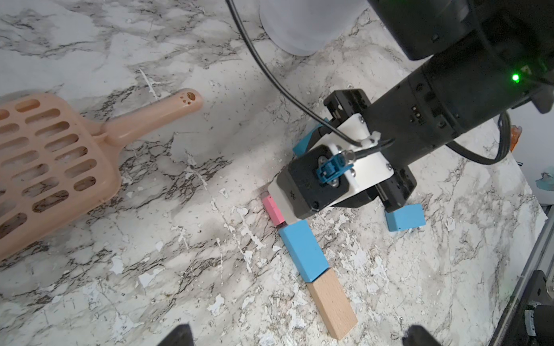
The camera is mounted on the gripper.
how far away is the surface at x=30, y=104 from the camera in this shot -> The camera is 21.2 centimetres from the surface at x=30, y=104.
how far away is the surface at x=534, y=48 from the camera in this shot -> The camera is 12.3 centimetres from the surface at x=534, y=48.
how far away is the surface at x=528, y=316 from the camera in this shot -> The camera is 37.6 centimetres from the surface at x=528, y=316.
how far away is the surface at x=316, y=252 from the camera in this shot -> The camera is 27.0 centimetres from the surface at x=316, y=252.
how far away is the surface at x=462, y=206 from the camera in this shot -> The camera is 41.3 centimetres from the surface at x=462, y=206.
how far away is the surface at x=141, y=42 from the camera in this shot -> The camera is 28.0 centimetres from the surface at x=141, y=42.
